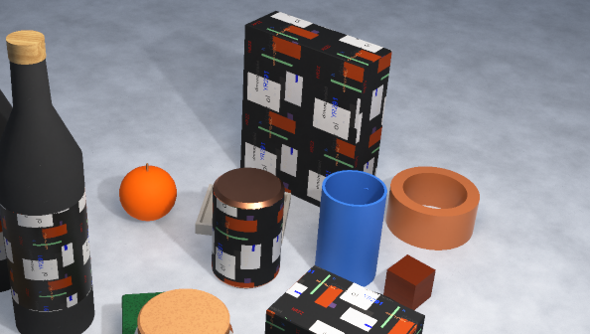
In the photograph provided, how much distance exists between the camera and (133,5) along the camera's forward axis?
1569mm

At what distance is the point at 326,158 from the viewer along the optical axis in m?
1.033

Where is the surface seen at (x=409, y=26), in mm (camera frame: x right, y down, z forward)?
(205, -251, 1568)

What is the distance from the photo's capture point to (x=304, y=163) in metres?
1.057

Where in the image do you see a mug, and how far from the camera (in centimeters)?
(351, 225), 90.0 centimeters

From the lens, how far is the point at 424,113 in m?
1.293

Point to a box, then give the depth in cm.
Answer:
(310, 102), 101.2 cm

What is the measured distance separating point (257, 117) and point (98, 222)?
22.4cm

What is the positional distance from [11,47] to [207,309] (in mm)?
264

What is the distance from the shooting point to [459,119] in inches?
50.55

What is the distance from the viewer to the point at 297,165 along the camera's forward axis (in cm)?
106.5

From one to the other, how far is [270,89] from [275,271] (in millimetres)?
225

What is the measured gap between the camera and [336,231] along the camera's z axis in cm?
90.9

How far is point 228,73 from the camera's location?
136.6 cm

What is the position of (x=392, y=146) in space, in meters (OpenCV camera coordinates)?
(0.134, -0.028, 1.207)
